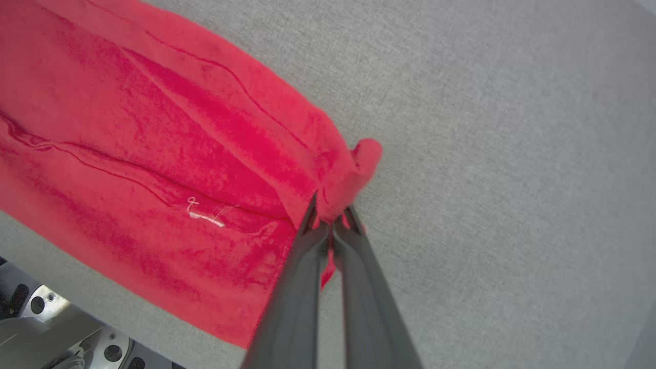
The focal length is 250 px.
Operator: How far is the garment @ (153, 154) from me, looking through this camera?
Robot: Close to 18 centimeters.
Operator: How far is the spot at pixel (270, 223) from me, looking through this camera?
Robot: Close to 18 centimeters.
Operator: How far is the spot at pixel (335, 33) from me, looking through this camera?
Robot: Close to 18 centimeters.
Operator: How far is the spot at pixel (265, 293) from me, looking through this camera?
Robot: Close to 18 centimeters.
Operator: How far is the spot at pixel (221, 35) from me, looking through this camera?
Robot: Close to 18 centimeters.
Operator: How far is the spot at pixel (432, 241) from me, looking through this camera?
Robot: Close to 19 centimeters.
